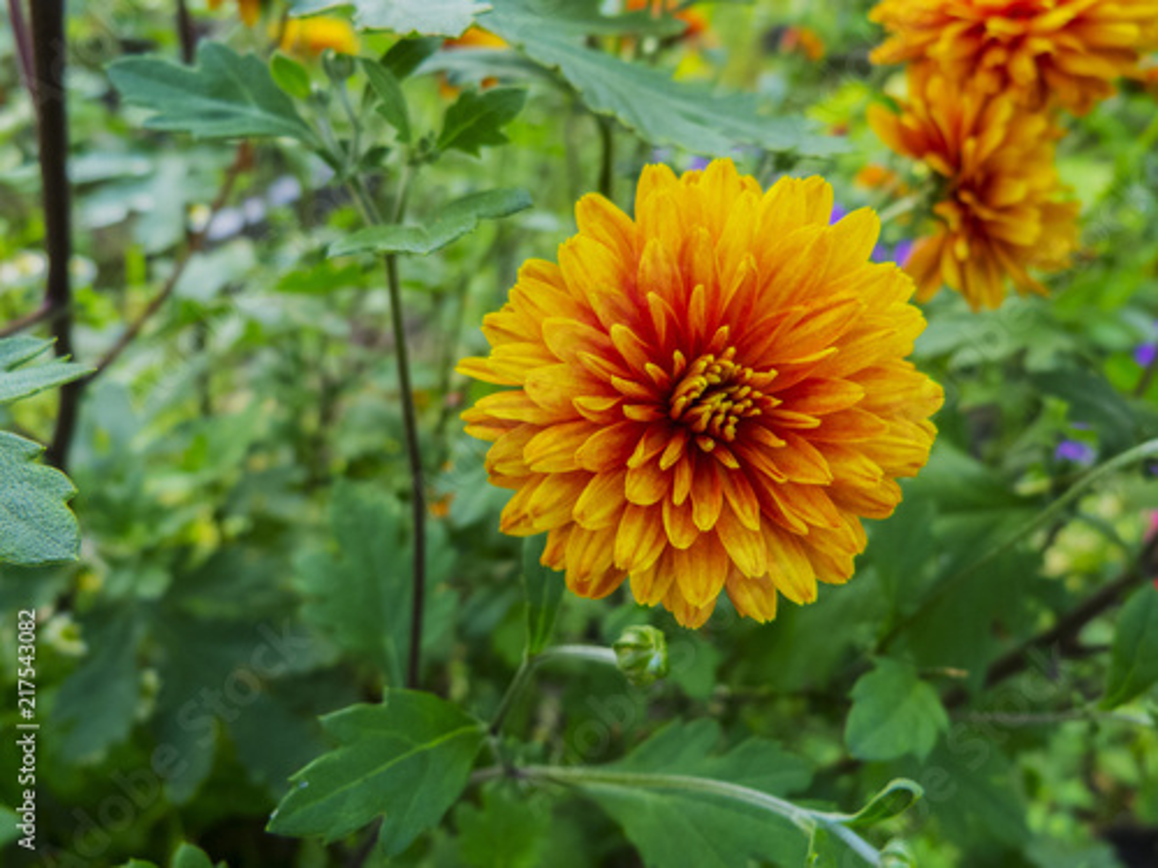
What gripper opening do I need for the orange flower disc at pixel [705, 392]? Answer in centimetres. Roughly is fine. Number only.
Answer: 6
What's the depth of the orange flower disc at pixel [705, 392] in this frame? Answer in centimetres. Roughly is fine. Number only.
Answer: 16
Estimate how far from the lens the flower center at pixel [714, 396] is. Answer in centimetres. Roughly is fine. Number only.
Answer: 16
